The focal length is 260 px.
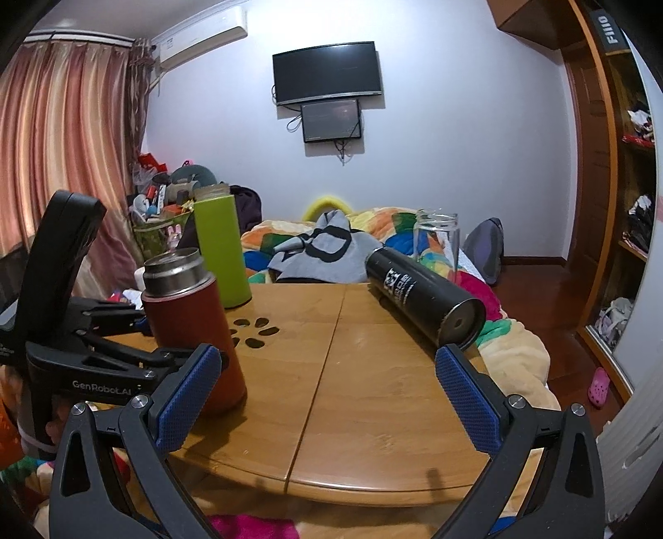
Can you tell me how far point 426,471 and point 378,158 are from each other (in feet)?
5.983

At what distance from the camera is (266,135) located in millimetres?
1685

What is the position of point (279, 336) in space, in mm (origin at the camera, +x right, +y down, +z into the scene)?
(-54, 72, 293)

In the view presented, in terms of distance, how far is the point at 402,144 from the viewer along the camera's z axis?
157.3cm

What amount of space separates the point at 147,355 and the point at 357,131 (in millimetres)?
1775

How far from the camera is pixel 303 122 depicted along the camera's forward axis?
5.096ft

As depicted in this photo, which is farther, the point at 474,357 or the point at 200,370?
the point at 474,357

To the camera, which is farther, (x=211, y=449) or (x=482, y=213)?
(x=482, y=213)

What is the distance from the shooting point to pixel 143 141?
5.682 ft

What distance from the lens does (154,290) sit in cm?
14.2

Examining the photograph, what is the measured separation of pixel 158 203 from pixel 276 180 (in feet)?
3.190

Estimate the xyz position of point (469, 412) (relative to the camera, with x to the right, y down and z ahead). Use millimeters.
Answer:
(52, 49, 72)

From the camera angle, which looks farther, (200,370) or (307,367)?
(307,367)

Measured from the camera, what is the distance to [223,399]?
17.3cm

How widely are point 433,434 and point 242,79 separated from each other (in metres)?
2.248

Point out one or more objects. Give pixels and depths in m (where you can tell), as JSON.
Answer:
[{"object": "red cup", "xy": [191, 327], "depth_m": 0.149}, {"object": "clear glass jar", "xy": [436, 240]}, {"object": "black flask", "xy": [422, 302], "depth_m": 0.246}]

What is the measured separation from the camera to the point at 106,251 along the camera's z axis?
133.7 centimetres

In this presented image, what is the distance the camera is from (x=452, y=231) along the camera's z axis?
1.031 ft
